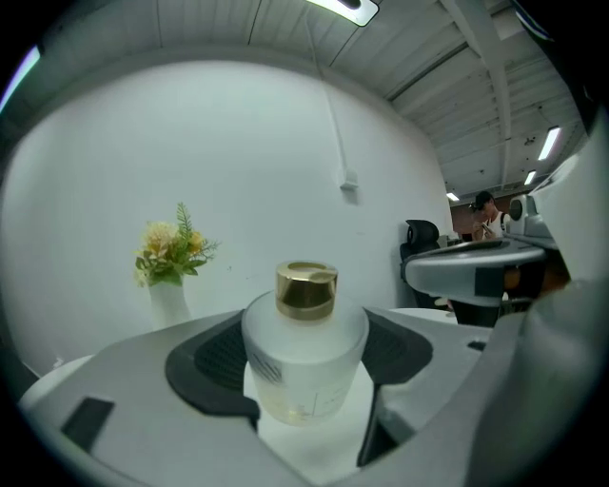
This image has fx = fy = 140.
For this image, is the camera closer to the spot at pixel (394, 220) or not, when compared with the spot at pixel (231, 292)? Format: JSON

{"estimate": false}

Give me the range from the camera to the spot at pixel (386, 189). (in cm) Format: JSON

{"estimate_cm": 80.6}

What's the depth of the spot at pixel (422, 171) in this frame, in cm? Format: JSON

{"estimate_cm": 114.4}

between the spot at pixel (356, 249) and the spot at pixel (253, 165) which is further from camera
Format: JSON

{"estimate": "spot at pixel (356, 249)"}

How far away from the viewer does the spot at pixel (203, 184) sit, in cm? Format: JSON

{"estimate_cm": 41.3}

